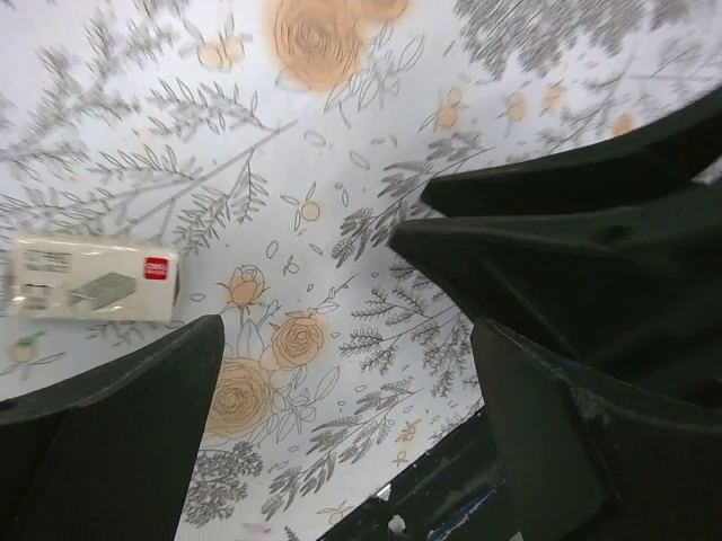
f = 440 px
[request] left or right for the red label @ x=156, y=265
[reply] Left.
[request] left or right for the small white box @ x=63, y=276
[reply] Left.
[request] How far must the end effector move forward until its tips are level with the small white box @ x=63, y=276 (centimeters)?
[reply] 2.0 cm.
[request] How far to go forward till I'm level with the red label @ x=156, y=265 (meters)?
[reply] 0.029 m.
